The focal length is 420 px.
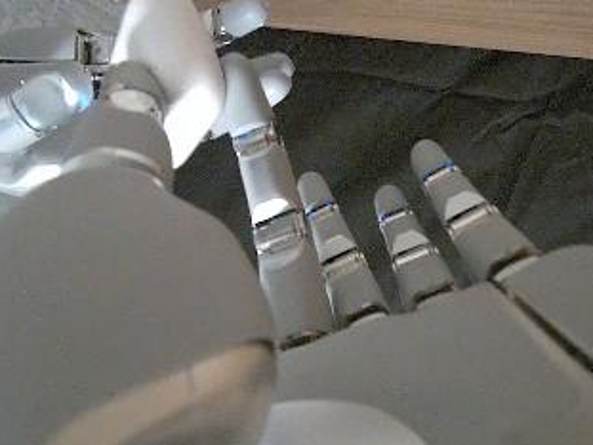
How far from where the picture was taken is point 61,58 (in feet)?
0.80

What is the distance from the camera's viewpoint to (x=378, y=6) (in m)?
0.50

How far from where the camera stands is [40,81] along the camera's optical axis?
227 millimetres

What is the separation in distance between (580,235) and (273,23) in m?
0.53

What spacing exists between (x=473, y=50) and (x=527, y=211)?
0.19 metres

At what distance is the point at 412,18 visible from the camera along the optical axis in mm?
493

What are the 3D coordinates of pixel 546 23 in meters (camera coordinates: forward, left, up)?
(0.401, -0.246, 0.179)

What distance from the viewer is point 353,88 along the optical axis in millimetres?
609

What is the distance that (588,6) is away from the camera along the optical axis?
355mm

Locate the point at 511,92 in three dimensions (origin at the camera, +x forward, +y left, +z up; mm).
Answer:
(482, -254, 140)

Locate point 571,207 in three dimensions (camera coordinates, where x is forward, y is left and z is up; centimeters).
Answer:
(43.9, -29.6, 1.5)

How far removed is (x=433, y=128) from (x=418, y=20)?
0.12m

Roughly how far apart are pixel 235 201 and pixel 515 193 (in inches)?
16.98

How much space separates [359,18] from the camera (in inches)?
21.62

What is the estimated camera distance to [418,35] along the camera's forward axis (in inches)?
20.80

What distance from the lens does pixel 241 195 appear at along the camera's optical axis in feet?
2.34

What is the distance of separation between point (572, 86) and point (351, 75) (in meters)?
0.28
